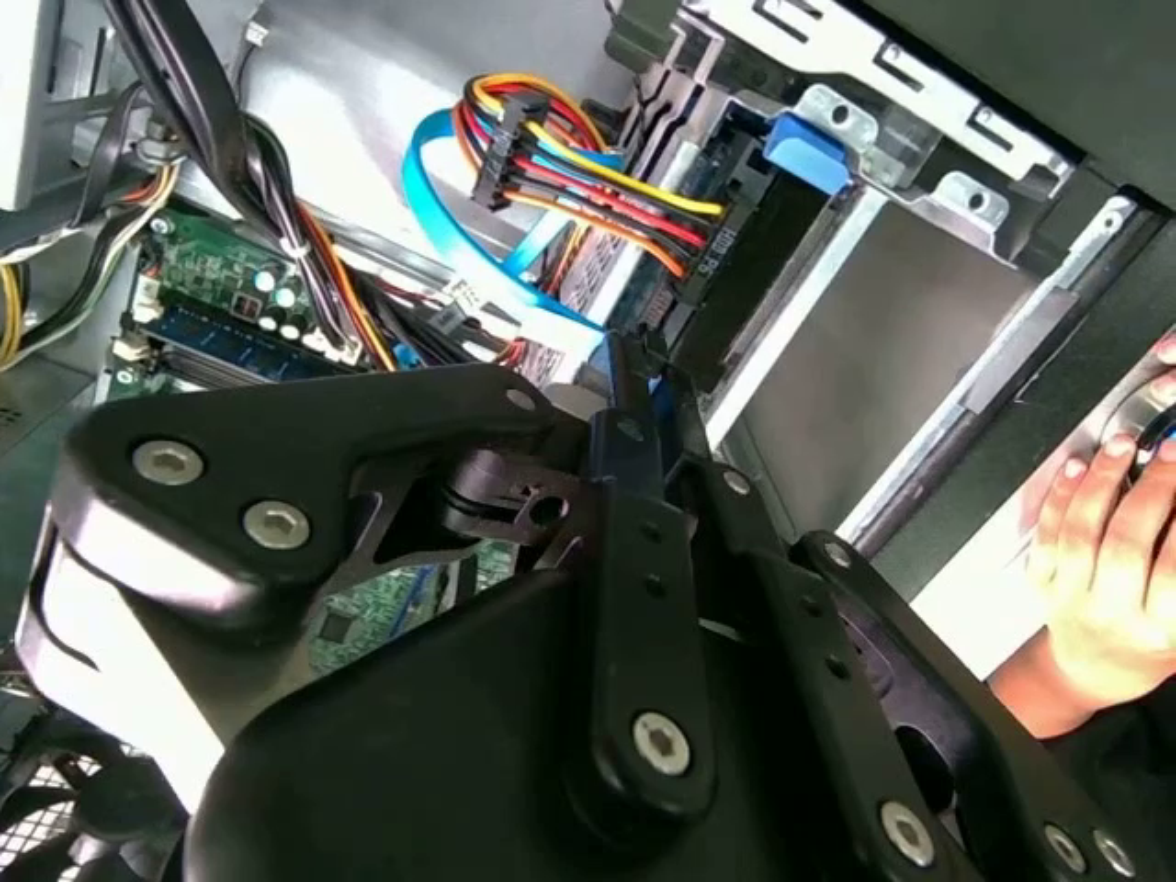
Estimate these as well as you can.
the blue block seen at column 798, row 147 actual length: 2 cm
